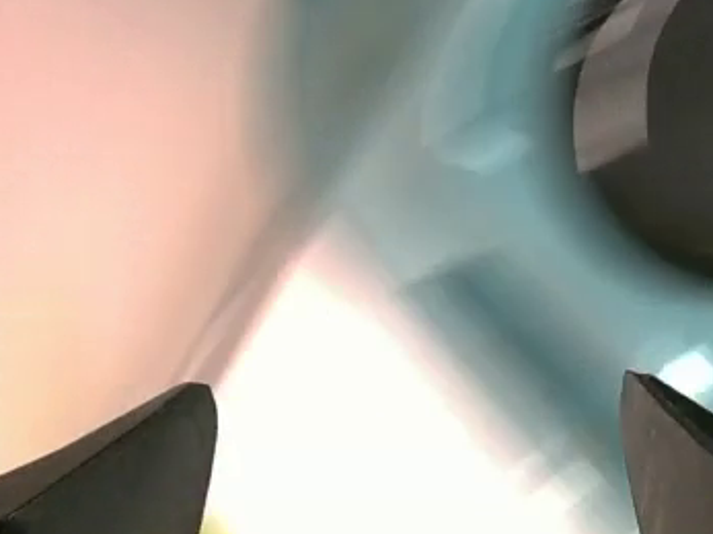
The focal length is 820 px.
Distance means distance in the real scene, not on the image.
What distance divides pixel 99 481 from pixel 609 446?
0.868 feet

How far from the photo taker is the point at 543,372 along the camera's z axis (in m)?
0.348

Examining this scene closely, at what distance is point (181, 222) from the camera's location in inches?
16.92

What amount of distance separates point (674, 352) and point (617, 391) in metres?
0.030

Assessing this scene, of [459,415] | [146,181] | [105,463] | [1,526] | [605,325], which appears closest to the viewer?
[1,526]

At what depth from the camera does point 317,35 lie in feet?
1.278

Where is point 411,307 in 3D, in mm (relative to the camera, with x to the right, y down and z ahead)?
(28, 20, 399)

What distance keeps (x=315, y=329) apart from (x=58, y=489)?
1.144 feet

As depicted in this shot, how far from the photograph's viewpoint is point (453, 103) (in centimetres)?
37.8

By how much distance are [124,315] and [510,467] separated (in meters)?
0.225

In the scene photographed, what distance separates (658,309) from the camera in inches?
12.22

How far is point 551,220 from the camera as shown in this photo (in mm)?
342

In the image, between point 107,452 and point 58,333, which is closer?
point 107,452

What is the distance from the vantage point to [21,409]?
48.1 centimetres

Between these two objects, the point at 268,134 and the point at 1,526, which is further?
the point at 268,134

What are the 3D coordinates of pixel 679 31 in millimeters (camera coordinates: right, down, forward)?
(119, -87, 291)

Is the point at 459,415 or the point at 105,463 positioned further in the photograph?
the point at 459,415

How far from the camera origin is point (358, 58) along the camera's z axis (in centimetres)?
41.2

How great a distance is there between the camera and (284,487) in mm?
464

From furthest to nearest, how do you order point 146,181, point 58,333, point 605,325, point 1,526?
1. point 58,333
2. point 146,181
3. point 605,325
4. point 1,526

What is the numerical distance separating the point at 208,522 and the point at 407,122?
0.282m

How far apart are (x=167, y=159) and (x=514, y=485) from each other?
230mm

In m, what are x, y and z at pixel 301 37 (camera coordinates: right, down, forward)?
(-0.025, -0.106, 0.386)
